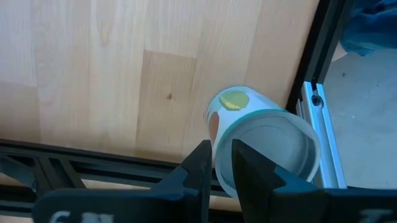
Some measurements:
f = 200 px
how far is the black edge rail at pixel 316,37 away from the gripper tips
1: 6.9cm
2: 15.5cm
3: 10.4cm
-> 2
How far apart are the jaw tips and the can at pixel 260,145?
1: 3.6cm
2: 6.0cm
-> 1
